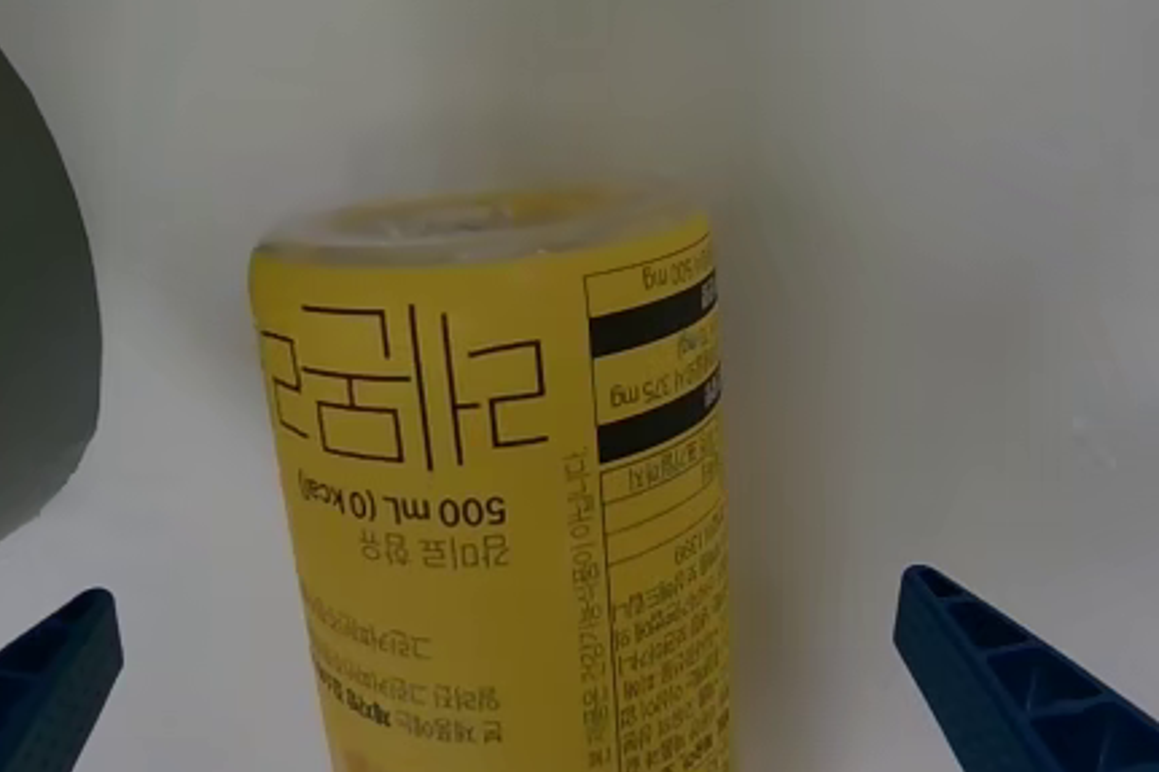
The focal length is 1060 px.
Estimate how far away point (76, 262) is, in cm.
23.0
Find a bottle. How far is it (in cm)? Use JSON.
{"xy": [514, 679], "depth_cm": 12.8}
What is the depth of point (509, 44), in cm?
17.2
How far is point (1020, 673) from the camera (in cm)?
12.4
